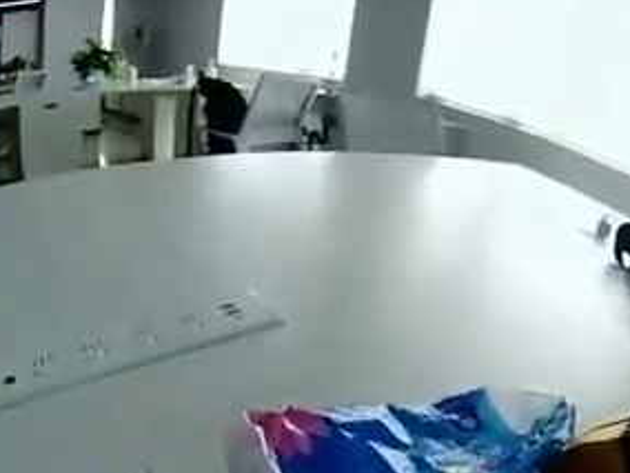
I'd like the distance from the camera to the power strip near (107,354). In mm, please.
326 millimeters
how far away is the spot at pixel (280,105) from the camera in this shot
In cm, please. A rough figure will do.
240 centimeters
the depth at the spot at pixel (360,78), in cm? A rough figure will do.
306 centimeters
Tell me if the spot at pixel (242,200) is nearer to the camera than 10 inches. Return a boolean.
false
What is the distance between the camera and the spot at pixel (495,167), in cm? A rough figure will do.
154 centimeters
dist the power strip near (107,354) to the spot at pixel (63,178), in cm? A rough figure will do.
55 centimeters
